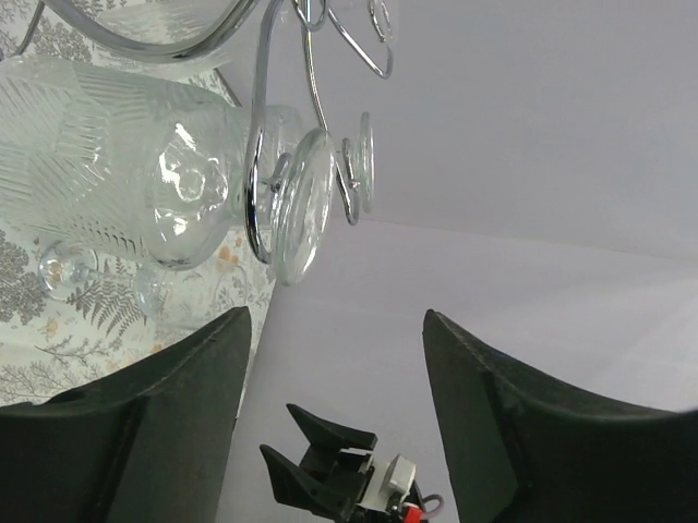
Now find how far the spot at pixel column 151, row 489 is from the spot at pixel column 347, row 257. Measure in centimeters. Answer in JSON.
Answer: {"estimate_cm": 98.5}
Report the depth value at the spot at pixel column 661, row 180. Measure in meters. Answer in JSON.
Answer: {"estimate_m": 0.701}
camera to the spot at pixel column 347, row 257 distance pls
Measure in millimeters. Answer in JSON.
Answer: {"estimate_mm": 1055}
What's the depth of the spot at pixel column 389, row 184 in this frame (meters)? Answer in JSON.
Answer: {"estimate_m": 0.914}
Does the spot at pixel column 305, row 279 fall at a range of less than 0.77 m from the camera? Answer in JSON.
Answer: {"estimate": false}
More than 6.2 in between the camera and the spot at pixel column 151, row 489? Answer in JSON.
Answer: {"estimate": false}
